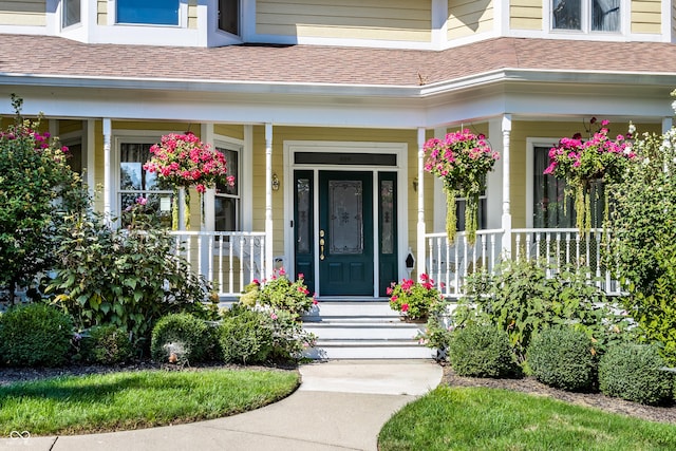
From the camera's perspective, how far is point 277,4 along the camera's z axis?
10.8 metres

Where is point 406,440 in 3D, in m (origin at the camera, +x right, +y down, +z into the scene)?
(0.48, 1.52, 4.62)

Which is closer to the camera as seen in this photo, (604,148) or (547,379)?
(547,379)

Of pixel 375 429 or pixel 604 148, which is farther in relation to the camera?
pixel 604 148

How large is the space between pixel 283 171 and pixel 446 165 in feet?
9.88

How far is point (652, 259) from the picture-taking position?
6238 mm

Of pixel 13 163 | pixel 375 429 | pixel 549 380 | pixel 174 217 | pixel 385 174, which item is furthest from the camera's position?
pixel 385 174

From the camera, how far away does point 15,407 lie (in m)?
4.99

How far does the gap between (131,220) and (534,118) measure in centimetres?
554

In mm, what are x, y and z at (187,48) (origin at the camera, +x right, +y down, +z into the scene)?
(-2341, -2760, 10211)

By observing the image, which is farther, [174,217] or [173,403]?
[174,217]

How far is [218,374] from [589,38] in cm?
789

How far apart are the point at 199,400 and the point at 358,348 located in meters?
3.13

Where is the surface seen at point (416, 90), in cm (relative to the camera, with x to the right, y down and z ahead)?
(109, -188, 911)

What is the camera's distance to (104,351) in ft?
22.0

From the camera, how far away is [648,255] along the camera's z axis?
6.27 m

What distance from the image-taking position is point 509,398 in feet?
18.9

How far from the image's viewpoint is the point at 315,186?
1053 centimetres

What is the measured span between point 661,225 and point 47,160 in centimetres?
665

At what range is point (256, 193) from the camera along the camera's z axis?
34.1 ft

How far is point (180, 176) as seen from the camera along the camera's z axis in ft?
27.6

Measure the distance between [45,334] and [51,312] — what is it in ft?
0.83

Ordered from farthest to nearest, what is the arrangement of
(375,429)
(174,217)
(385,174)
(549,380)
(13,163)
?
(385,174)
(174,217)
(13,163)
(549,380)
(375,429)
